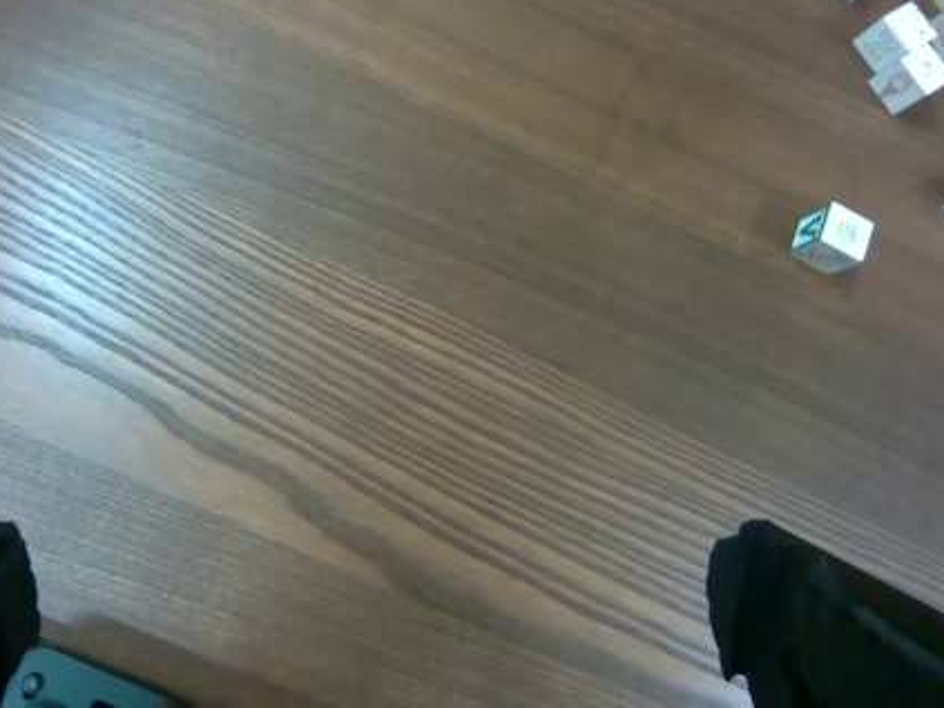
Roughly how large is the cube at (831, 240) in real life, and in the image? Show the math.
Real span ≈ 4.0 cm
Edge pixels: (817, 270), (847, 210)
Span in the image = √((847 − 817)² + (270 − 210)²) = 67 px
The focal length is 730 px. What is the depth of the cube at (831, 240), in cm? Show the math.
Distance = focal length × real span / span in the image = 730 × 4.0 / 67 = 43.6 cm
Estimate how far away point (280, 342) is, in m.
0.402
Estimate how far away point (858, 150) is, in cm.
49.4
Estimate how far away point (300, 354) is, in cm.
40.3
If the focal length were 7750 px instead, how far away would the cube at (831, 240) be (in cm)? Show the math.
Distance = focal length × real span / span in the image = 7750 × 4.0 / 67 = 462.7 cm
